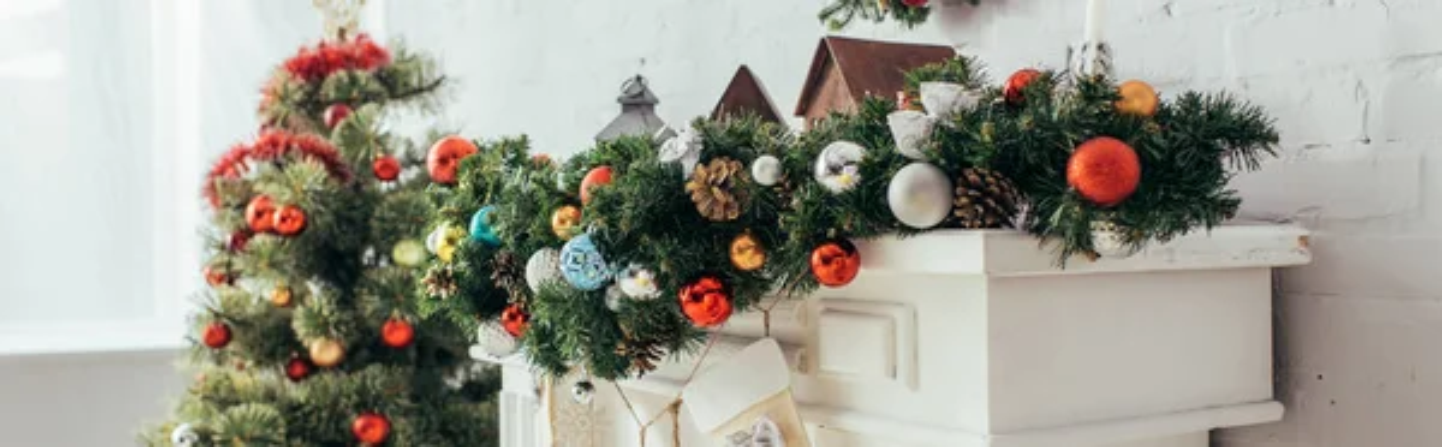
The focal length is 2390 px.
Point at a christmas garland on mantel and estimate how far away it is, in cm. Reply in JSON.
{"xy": [806, 203], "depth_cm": 270.5}
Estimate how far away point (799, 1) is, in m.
3.867
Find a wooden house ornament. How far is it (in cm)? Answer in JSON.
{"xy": [859, 73], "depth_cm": 308.8}
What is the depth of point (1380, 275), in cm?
292.5
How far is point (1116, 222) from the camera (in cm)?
257.8
